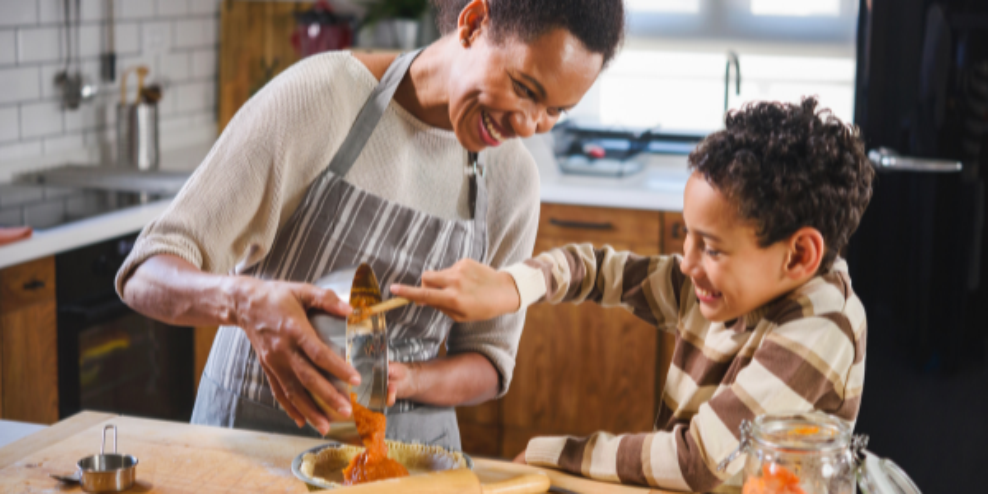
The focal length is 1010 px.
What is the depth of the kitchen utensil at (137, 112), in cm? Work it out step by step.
Edges: (141, 65), (138, 170)
Physical size ≈ 31.8 cm
Size in pixels = √((141 - 138)² + (170 - 65)²) = 105 px
Depth = focal length · physical size / size in pixels = 1010 · 31.8 / 105 = 305.9 cm
